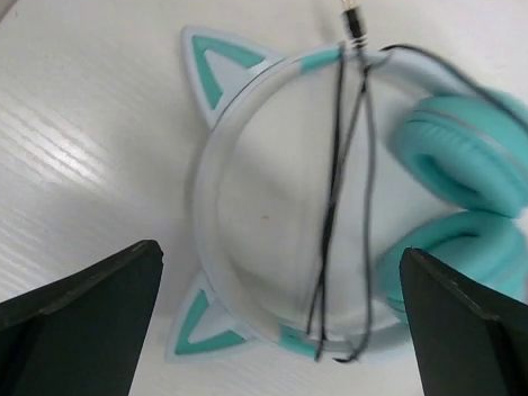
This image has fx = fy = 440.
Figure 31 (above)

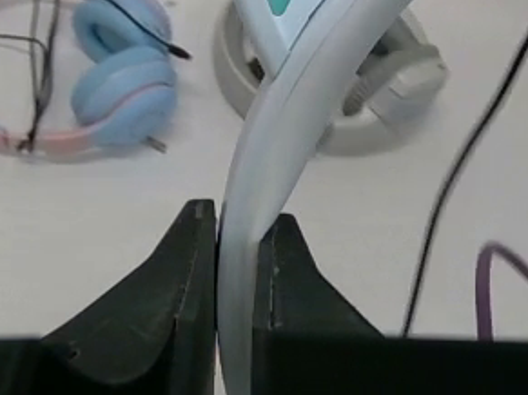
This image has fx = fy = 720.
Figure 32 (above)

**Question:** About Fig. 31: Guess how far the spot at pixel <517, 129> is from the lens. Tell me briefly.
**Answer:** Roughly 0.233 m from the viewpoint.

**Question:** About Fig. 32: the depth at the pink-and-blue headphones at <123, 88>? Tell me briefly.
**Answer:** I'd say 0.555 m.

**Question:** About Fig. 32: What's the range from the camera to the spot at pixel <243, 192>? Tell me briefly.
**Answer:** Close to 0.126 m.

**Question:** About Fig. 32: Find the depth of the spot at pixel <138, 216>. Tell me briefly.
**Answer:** Looks like 0.588 m.

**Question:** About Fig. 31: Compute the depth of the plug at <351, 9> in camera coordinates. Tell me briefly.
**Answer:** 0.270 m.

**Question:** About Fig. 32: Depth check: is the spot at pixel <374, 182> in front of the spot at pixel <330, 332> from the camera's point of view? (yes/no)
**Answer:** No.

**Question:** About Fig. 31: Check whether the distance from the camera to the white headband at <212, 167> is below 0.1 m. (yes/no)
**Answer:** No.

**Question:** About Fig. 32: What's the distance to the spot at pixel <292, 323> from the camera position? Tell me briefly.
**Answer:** 0.085 m from the camera.

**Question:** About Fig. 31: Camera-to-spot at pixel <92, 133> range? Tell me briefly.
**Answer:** That's 0.238 m.

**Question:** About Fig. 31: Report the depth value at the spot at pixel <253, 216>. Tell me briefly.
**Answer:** I'd estimate 0.267 m.

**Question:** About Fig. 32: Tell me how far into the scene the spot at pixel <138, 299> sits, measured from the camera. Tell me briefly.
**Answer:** About 0.093 m from the camera.

